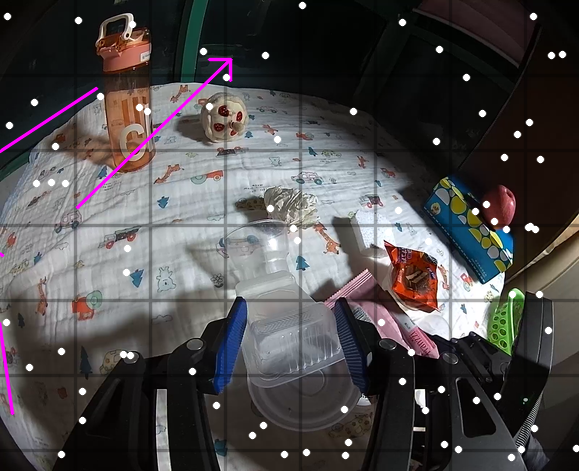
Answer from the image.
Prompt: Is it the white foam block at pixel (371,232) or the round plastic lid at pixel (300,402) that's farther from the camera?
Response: The white foam block.

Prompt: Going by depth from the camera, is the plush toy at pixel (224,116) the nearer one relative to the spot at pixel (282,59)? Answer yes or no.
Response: Yes.

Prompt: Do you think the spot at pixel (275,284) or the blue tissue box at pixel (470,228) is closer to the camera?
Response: The spot at pixel (275,284).

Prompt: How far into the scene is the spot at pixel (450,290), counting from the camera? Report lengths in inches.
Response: 11.5 in.

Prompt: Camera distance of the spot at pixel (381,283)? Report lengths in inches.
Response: 10.5 in.

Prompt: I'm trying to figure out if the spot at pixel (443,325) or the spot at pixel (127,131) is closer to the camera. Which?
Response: The spot at pixel (127,131).

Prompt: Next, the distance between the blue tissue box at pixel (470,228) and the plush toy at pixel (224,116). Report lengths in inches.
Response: 18.8 in.

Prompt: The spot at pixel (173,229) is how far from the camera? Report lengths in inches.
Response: 9.1 in.

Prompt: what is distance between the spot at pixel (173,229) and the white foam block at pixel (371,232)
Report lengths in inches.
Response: 9.6 in.

